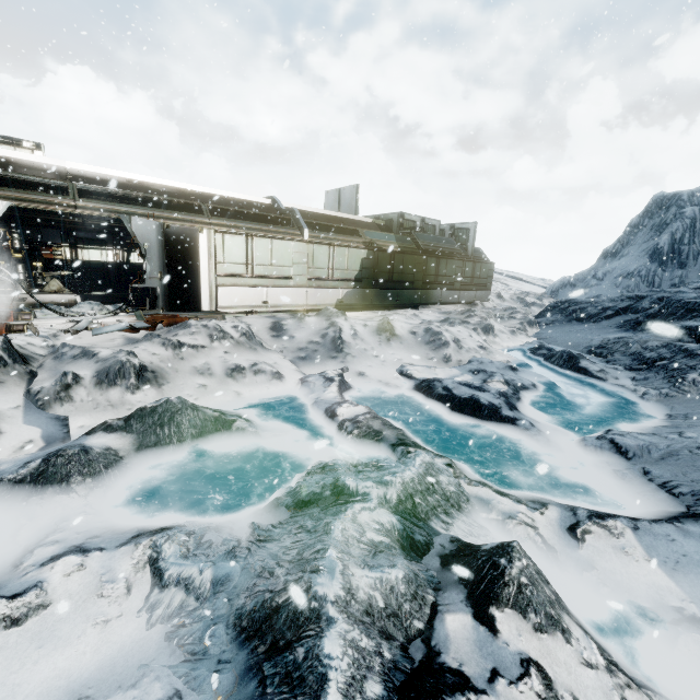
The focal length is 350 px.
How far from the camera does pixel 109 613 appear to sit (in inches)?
110

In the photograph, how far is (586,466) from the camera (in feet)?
18.5

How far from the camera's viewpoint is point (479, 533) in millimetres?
3949

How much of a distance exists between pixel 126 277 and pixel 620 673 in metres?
20.6

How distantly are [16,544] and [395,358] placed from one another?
28.4ft

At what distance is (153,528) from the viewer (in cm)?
373

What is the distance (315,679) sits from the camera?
2090 millimetres

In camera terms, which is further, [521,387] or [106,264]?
[106,264]

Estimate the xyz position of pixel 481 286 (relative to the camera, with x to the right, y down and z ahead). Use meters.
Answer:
(8.44, -4.10, 22.42)

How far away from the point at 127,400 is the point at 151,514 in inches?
114

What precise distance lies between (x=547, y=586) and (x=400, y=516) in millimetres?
1376

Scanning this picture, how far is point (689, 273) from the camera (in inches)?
1055

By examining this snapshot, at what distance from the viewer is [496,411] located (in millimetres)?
7016

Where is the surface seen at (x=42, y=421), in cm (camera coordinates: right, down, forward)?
(-483, 112, 550)

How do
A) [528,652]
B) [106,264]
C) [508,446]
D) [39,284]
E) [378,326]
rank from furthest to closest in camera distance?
[106,264]
[39,284]
[378,326]
[508,446]
[528,652]

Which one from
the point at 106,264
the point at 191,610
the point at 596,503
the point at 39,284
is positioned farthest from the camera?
the point at 106,264

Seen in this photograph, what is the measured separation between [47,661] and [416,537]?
2979 mm

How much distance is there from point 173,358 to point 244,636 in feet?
20.6

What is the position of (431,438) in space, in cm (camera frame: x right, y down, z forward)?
(157, 169, 672)

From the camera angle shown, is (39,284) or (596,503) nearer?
(596,503)

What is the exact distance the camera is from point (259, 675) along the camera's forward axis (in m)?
2.29

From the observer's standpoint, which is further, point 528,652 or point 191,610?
point 191,610

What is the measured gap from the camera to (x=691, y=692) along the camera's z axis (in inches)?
107
